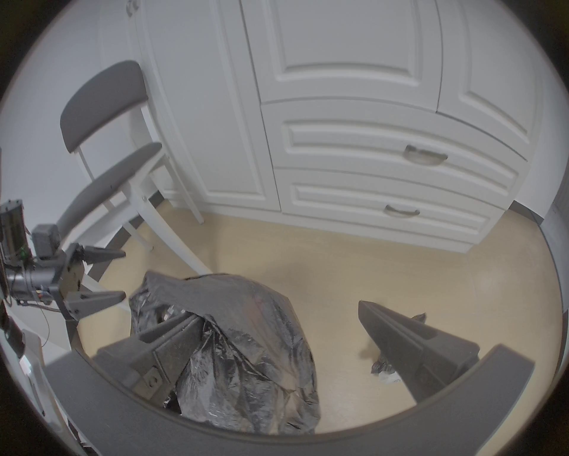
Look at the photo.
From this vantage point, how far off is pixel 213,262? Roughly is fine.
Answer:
approx. 56 cm
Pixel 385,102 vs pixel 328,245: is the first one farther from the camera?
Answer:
no
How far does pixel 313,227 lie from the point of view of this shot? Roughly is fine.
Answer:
approx. 60 cm
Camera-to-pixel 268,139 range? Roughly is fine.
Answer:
approx. 38 cm
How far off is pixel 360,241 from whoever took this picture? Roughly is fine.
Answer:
approx. 53 cm
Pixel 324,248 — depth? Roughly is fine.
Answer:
approx. 54 cm
